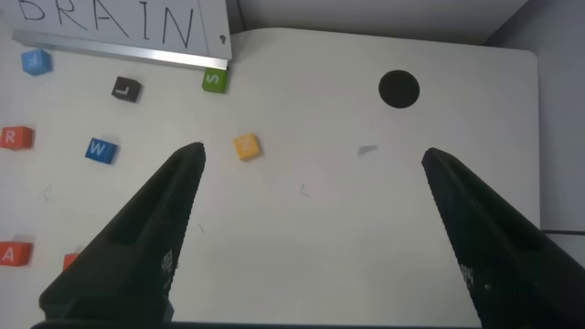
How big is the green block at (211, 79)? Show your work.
Physical size ≈ 3.4 cm
Edge pixels: (203, 78), (226, 82)
Size in the image = √((226 - 203)² + (82 - 78)²) = 23 px
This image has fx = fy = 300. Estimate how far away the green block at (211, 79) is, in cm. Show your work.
Depth = focal length × physical size / size in the image = 300 × 3.4 / 23 = 44.3 cm
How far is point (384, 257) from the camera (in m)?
0.395
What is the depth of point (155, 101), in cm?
43.5
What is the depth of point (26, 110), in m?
0.438
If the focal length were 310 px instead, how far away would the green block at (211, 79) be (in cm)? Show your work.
Depth = focal length × physical size / size in the image = 310 × 3.4 / 23 = 45.8 cm
